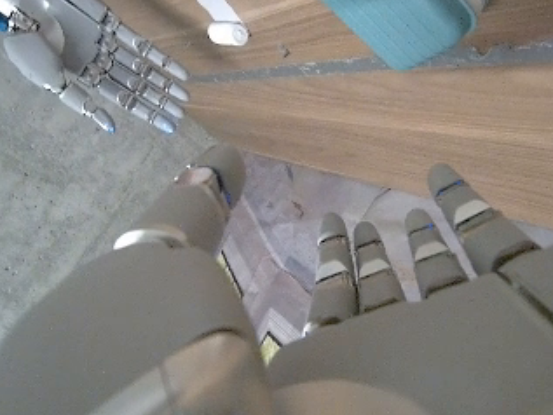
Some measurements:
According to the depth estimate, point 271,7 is 39.1 cm from the camera.
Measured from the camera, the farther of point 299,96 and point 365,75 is point 299,96.
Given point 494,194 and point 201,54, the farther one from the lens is point 201,54.
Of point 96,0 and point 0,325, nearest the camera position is point 96,0.
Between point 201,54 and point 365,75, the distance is 31.9 cm.
